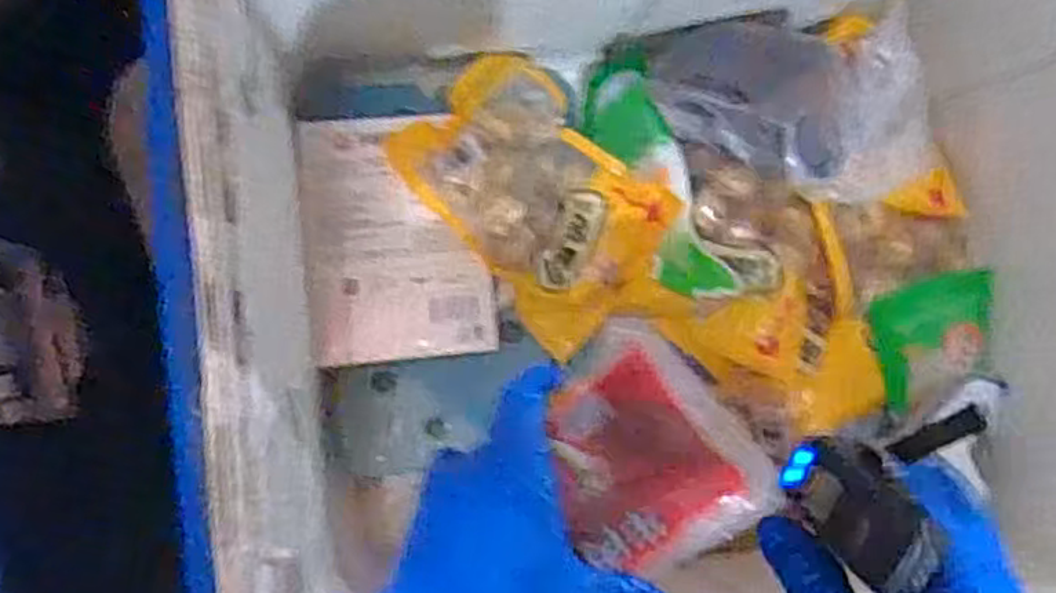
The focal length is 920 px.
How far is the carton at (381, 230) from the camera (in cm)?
72.7
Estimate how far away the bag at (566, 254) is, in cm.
73.7
